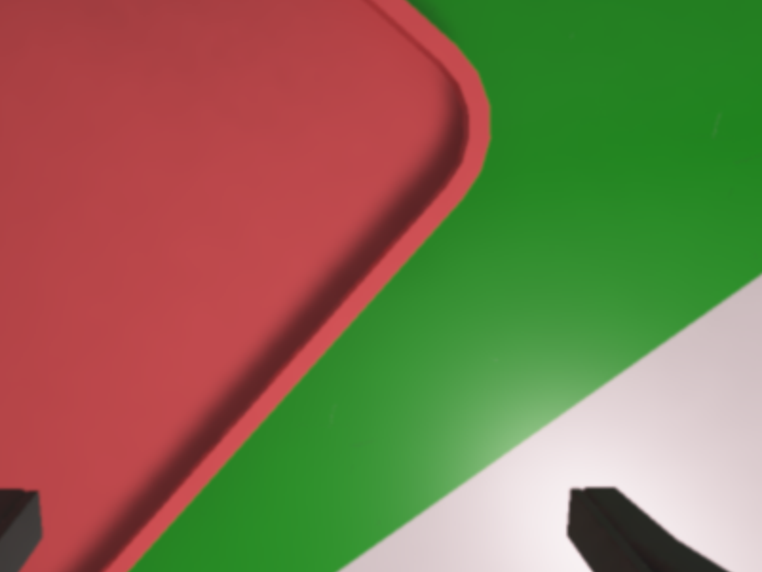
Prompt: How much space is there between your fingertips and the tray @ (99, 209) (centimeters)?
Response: 15.2

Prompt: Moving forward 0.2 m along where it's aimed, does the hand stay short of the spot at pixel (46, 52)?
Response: no

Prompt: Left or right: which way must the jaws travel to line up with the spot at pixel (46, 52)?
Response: left

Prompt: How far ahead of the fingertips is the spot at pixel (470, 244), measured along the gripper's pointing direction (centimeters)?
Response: 12.1

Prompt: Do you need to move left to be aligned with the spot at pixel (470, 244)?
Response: no

